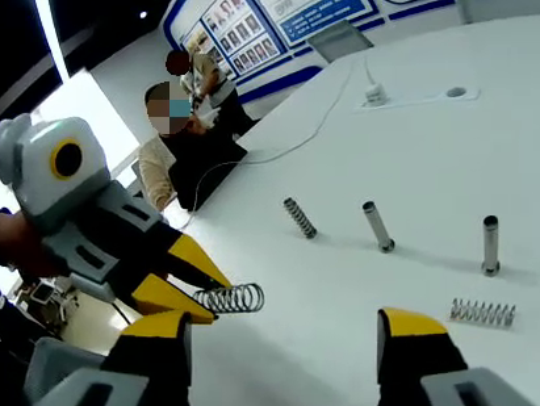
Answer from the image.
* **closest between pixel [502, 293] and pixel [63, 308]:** pixel [502, 293]
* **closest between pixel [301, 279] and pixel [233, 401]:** pixel [233, 401]
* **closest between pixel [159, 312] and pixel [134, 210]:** pixel [159, 312]
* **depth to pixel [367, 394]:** 0.158 m
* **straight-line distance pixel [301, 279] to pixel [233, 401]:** 0.150 m
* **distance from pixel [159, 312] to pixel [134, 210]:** 0.083 m
